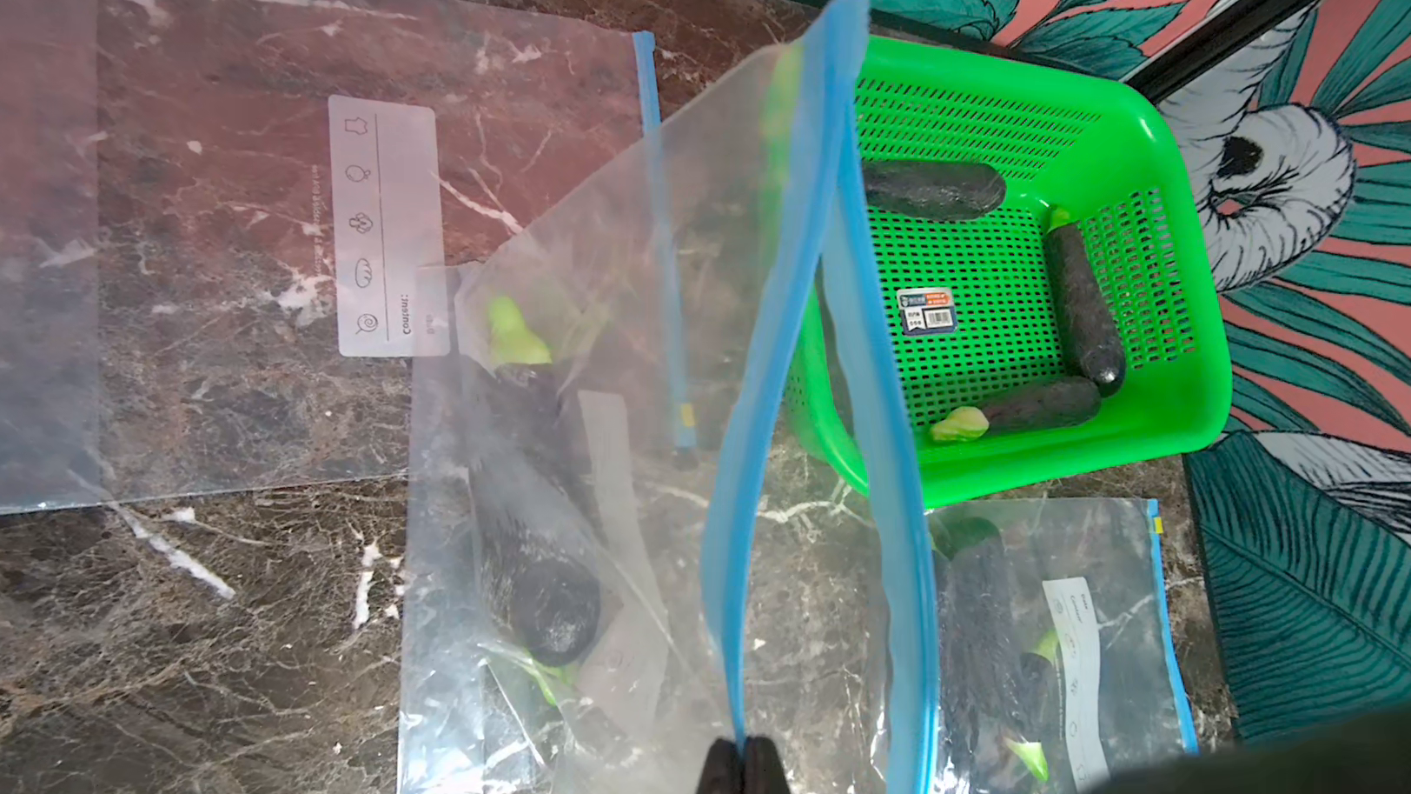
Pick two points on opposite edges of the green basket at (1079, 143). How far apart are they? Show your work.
Physical size ≈ 27.5 cm
Edges: (1000, 59), (1086, 471)
Size in pixels = √((1086 − 1000)² + (471 − 59)²) = 421 px
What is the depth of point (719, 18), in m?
0.436
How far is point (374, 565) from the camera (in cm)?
30.1
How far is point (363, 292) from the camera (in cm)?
31.7
